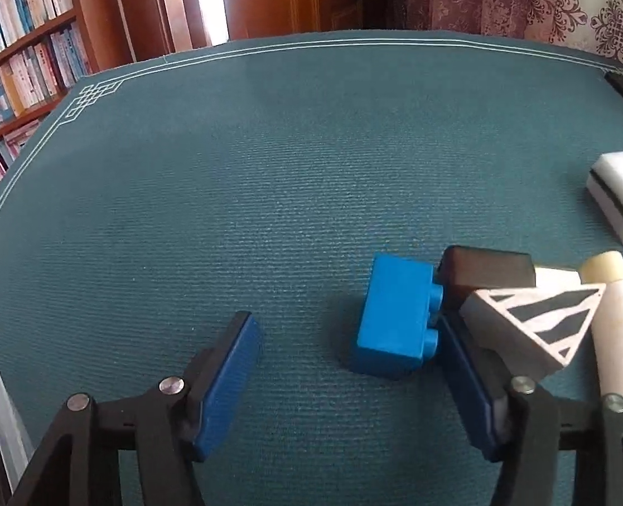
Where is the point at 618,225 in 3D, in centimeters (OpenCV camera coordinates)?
(16.0, -1.1, 12.5)

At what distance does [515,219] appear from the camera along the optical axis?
14.6cm

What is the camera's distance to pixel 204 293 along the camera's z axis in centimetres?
14.1

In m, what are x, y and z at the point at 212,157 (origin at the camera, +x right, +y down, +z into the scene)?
(-0.061, -0.057, 0.196)

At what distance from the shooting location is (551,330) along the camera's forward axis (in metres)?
0.085

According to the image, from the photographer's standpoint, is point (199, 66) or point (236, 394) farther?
point (199, 66)

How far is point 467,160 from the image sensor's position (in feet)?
0.571

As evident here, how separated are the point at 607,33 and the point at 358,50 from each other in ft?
1.288

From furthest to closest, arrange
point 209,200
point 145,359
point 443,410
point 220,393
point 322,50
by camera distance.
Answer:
point 322,50 > point 209,200 > point 145,359 > point 443,410 > point 220,393

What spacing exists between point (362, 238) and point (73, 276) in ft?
0.506

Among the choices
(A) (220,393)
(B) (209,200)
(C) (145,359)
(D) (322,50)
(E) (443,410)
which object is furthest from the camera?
(D) (322,50)

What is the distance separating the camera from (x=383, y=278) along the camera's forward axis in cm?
10.1

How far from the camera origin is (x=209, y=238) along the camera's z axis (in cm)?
15.9

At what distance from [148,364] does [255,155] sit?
5.04 inches

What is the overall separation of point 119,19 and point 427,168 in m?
1.150

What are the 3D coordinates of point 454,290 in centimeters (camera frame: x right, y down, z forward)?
(5.0, 1.4, 11.2)

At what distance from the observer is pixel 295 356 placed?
0.122 m

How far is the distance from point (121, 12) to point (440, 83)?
3.646 ft

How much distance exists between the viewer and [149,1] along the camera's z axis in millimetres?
779

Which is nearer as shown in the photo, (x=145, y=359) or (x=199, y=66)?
(x=145, y=359)

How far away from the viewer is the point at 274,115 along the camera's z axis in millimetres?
217

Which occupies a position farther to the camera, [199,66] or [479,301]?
[199,66]

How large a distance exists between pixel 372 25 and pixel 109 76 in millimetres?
703
